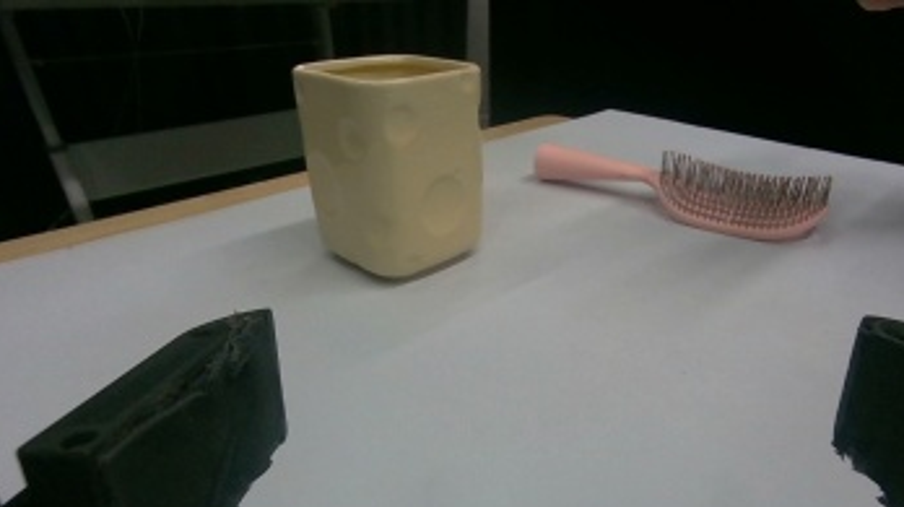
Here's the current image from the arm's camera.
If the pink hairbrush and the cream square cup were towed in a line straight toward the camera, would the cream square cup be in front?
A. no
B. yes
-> B
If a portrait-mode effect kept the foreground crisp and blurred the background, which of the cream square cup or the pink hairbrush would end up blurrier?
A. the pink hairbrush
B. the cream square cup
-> A
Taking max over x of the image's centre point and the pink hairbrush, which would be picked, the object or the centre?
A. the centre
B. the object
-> B
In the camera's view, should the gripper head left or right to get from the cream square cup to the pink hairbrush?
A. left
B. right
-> B
